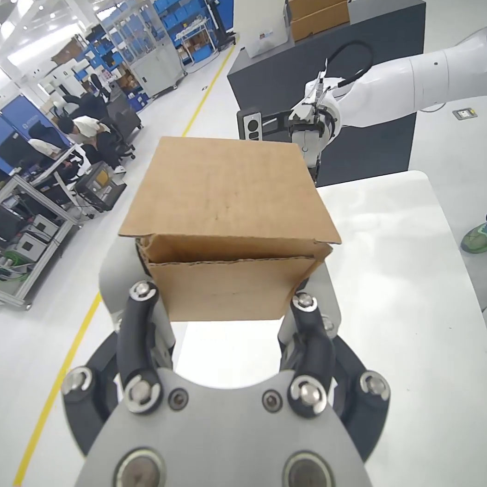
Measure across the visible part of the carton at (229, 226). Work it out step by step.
True size ≈ 10.6 cm
Edges: (229, 139), (229, 320)
Size in the image = 320 - 139 = 181 px
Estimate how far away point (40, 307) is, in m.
2.25
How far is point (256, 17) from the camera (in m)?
0.82
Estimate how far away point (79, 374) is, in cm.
7.4
